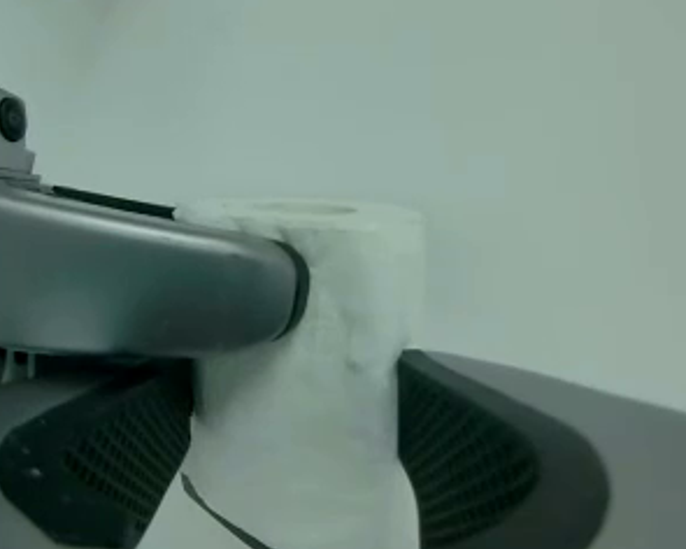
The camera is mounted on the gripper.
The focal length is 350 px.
the spot at pixel column 161, row 145 observed depth	50 centimetres
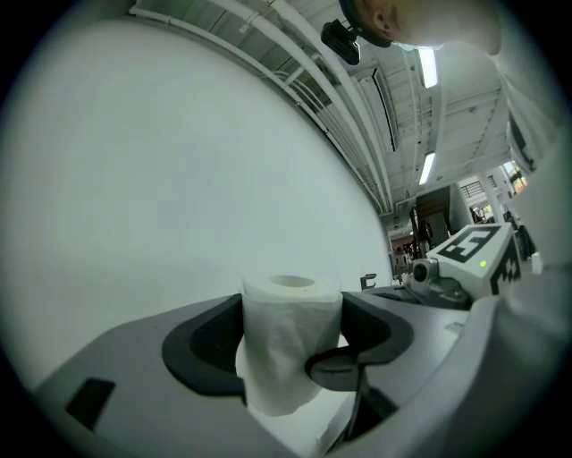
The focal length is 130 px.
the spot at pixel column 349, row 213 observed depth	107 centimetres
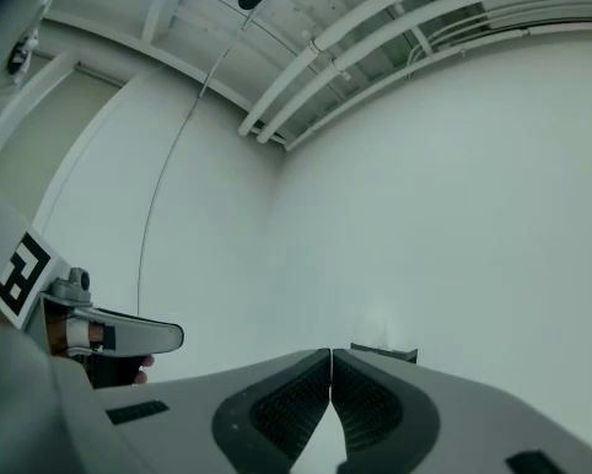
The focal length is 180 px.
the spot at pixel column 376, row 275 observed depth	57 centimetres
